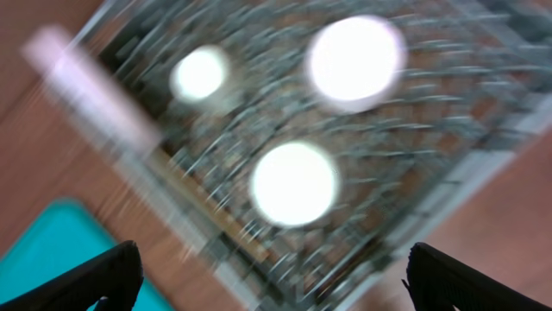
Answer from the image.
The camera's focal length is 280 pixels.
From the tips of the fingers, how far forward along the approach axis is the grey dish rack near (429, 145)? Roughly is fine. Answer in a sentence.
Answer:
The approach depth from the fingertips to the grey dish rack near (429, 145) is about 0.29 m.
Sideways distance, fingertips to the grey dish rack near (429, 145)? Roughly is fine. Answer in a sentence.
Answer:
The horizontal offset in the image from the tool tip to the grey dish rack near (429, 145) is 0.22 m right.
